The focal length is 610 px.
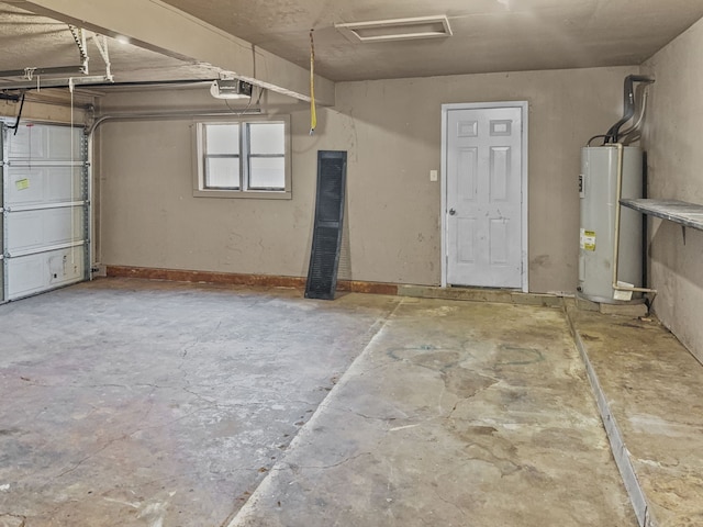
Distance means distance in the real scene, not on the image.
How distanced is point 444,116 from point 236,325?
10.1 ft

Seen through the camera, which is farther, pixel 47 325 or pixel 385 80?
pixel 385 80

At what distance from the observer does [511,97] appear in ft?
20.2

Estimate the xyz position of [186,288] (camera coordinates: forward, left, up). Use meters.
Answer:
(7.18, 1.96, -0.29)

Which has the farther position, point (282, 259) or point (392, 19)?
point (282, 259)

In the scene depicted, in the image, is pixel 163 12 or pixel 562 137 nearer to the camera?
pixel 163 12

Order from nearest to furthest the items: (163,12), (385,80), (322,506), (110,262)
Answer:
1. (322,506)
2. (163,12)
3. (385,80)
4. (110,262)

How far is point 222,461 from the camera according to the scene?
286 cm

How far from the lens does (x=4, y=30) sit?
3.81 meters

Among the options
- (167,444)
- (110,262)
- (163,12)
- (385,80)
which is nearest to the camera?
(167,444)

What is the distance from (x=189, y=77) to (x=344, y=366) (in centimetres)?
277

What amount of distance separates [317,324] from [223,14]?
2719mm

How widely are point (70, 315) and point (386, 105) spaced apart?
12.7 ft

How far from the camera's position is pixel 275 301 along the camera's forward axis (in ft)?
21.1

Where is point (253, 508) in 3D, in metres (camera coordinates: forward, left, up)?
(2.44, 0.40, -0.99)

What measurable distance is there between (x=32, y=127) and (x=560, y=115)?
221 inches

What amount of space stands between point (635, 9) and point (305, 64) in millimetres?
2852

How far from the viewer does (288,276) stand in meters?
7.23

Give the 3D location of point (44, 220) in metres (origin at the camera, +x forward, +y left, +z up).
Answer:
(6.93, 3.51, 0.50)

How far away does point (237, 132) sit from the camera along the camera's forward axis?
7391mm

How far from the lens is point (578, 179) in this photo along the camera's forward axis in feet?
20.0

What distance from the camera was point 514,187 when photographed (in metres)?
6.25

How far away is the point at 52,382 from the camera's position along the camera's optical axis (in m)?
3.93
